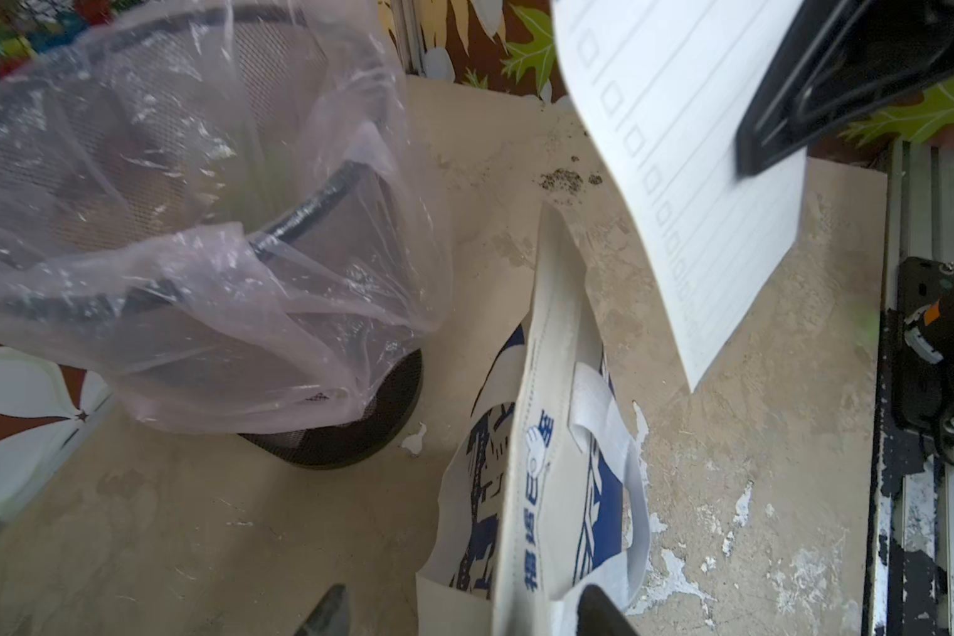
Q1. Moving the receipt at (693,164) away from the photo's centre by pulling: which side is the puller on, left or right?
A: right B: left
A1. A

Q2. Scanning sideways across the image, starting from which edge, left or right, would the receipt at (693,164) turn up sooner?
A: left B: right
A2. B

